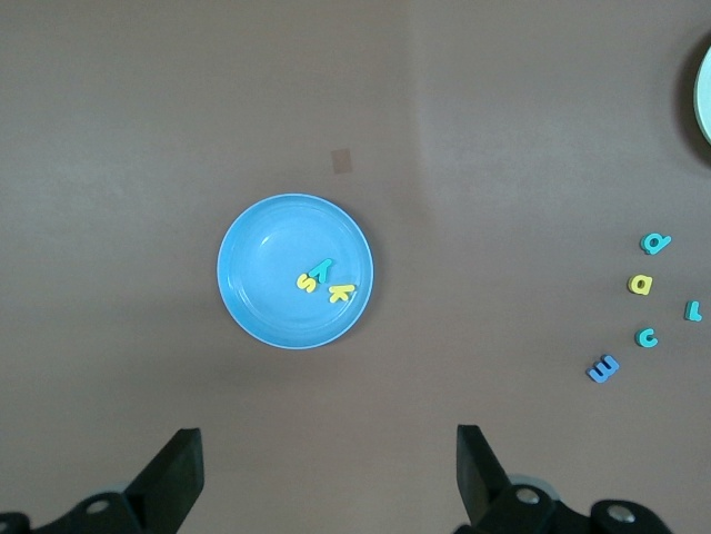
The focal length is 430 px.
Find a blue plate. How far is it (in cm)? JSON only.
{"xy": [284, 234], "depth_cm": 55.5}
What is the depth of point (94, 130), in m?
0.551
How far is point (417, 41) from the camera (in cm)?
53.1
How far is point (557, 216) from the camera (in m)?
0.550
